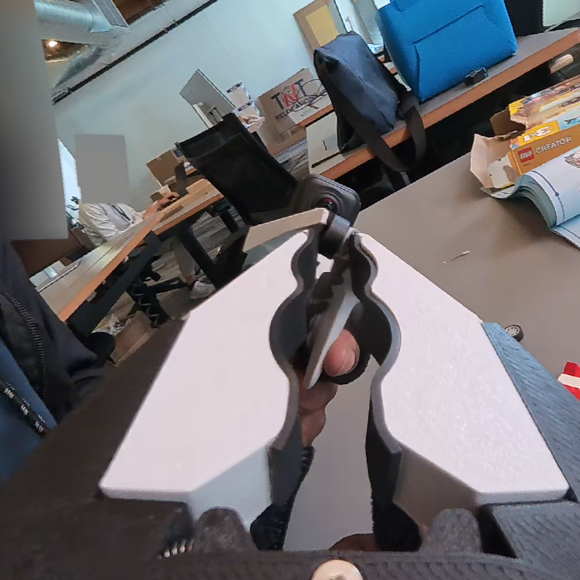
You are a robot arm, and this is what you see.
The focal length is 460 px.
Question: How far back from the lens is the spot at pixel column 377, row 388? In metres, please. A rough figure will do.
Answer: ~0.08 m.

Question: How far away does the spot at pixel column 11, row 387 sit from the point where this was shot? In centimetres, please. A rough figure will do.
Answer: ~29 cm.

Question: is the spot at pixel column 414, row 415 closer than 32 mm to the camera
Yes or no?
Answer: No.

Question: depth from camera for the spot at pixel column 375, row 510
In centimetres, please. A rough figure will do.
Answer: ~28 cm.

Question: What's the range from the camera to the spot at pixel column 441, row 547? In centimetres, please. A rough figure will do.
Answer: ~6 cm.

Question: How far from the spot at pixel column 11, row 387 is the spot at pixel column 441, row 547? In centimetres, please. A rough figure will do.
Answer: ~29 cm.

